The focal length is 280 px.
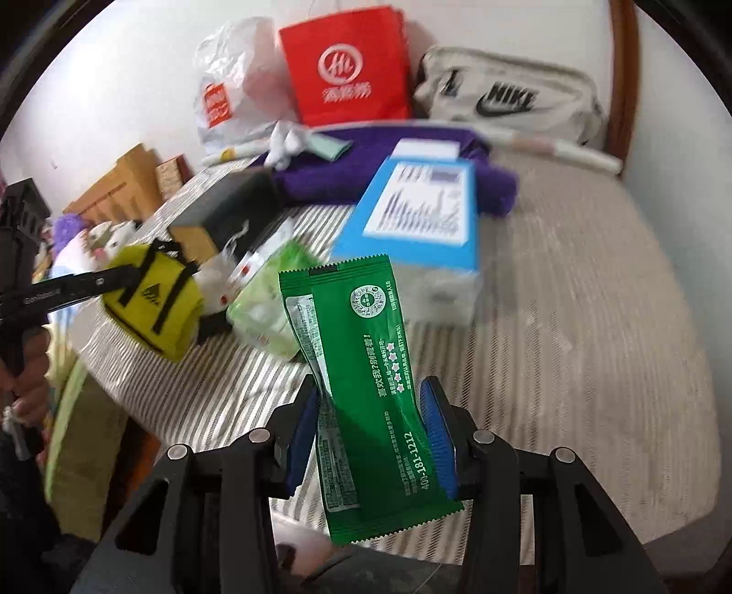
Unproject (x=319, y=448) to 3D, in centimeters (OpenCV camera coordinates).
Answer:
(-2.1, 5.4, 10.1)

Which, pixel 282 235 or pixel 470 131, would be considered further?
pixel 470 131

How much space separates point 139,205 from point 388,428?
1235 mm

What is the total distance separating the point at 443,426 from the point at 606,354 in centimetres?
17.3

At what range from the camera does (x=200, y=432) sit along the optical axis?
16.4 centimetres

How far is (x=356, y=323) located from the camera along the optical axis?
0.386 feet

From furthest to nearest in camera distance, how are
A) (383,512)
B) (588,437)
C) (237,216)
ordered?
(237,216) → (588,437) → (383,512)

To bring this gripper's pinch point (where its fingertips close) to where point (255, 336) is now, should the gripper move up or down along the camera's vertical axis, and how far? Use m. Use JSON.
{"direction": "up", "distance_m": 0.020}

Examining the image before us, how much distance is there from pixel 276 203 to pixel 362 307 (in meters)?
0.255

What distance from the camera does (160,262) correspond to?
18.4cm

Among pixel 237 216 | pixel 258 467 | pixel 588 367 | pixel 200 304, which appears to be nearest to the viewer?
pixel 258 467

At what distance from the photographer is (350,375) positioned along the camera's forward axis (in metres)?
0.111

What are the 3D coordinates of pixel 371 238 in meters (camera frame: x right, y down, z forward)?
(0.000, -0.044, 0.169)

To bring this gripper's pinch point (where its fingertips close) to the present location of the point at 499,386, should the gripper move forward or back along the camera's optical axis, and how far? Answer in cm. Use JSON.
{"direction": "forward", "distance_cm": 3.4}

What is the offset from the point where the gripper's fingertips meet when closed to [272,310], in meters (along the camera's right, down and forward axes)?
(-0.064, -0.037, 0.044)

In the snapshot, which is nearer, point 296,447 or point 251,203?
point 296,447

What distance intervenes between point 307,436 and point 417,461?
46 millimetres

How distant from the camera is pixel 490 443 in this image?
0.241 ft

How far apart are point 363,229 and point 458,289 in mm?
71

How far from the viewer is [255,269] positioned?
0.227 m

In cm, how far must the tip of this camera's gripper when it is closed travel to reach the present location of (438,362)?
6.7

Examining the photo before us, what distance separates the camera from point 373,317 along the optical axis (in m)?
0.119

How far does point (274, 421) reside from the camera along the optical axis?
8.5cm

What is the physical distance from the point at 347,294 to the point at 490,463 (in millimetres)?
86

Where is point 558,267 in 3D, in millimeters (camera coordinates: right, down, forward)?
(171, -40, 215)

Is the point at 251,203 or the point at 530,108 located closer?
the point at 251,203

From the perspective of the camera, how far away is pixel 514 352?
175 millimetres
